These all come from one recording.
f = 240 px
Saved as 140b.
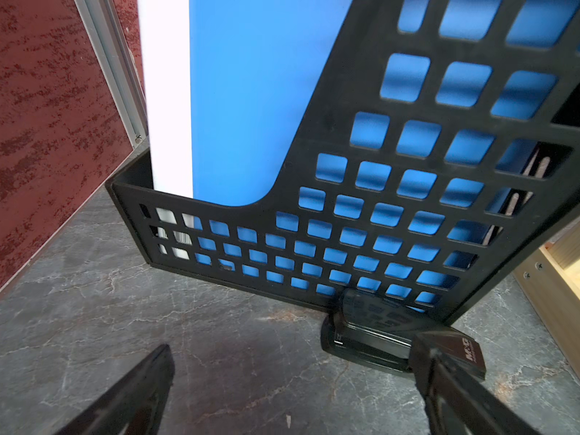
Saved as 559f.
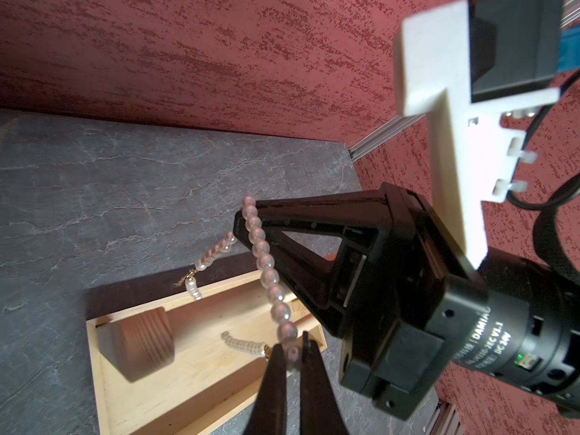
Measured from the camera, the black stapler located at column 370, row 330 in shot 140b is 15 cm away.
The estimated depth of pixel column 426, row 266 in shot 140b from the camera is 15 cm.
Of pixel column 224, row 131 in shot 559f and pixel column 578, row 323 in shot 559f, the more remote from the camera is pixel column 224, row 131 in shot 559f.
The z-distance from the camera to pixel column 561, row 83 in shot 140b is 8 cm.
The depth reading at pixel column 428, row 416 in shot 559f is 59 cm.
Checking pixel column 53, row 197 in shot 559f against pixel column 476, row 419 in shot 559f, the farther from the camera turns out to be pixel column 476, row 419 in shot 559f.
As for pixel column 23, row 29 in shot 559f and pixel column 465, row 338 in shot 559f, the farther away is pixel column 23, row 29 in shot 559f.
